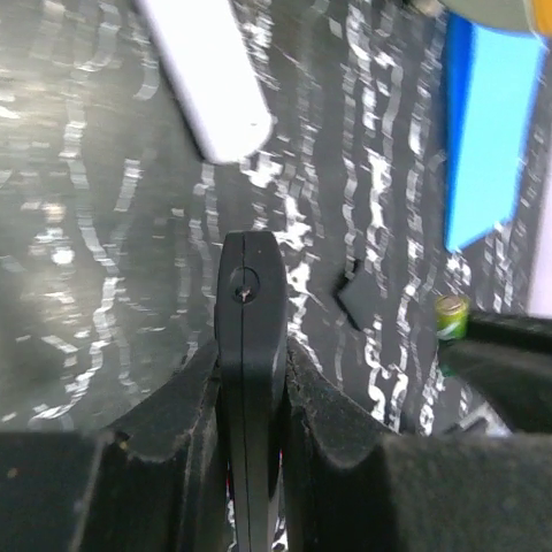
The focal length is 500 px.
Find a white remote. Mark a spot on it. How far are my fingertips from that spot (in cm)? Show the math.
Where the fingertips would meet: pixel (254, 340), depth: about 14.9 cm
White remote: pixel (198, 39), depth: about 25.0 cm
Ahead = object depth - fingertip depth = 25.0 - 14.9 = 10.1 cm
Right of the fingertips: about -3.0 cm
Down from the fingertips: about -13.9 cm
Distance = sqrt(ahead^2 + right^2 + down^2) = sqrt(10.1^2 + (-3.0)^2 + (-13.9)^2) = 17.4 cm
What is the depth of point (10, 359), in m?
0.234
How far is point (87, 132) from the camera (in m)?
0.238
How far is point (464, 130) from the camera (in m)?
0.461
